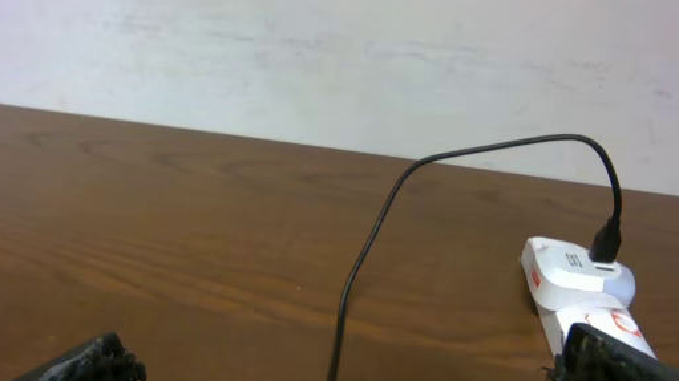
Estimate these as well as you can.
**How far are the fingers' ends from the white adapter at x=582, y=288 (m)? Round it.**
0.29

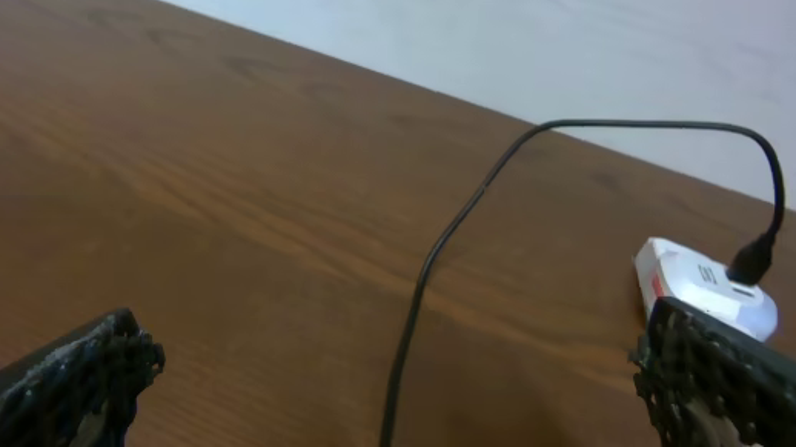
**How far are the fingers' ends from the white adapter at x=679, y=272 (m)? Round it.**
0.30

